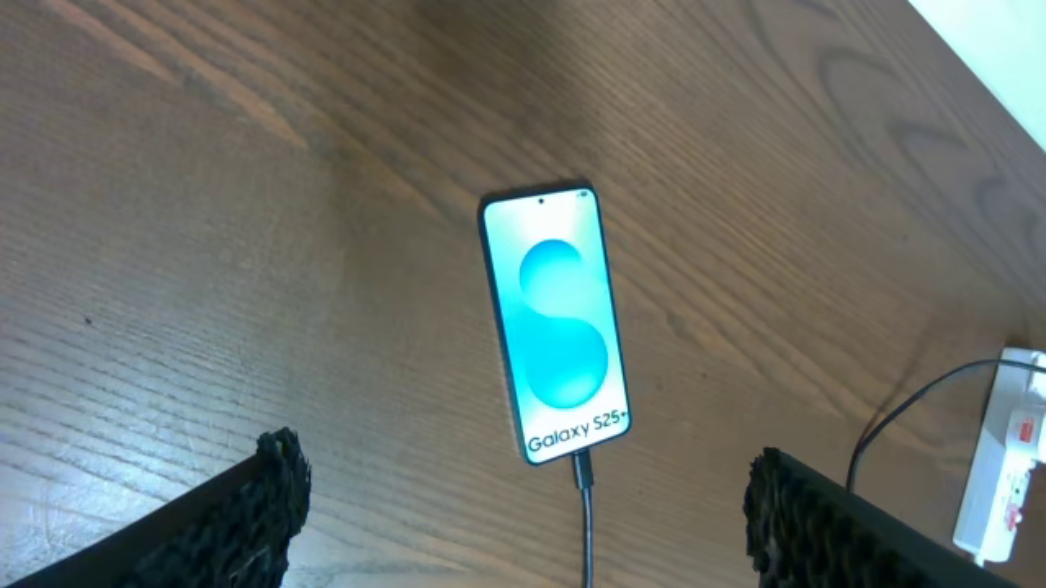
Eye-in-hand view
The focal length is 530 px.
In the camera image, which way does the gripper travel when it goes straight from the phone over to the white adapter: right or left?
Right.

Which way does the phone slide in the picture if it's pulled toward the white adapter, left or right?
Right.

Considering only the phone and the white adapter, is the phone in the background or the foreground?
The foreground.

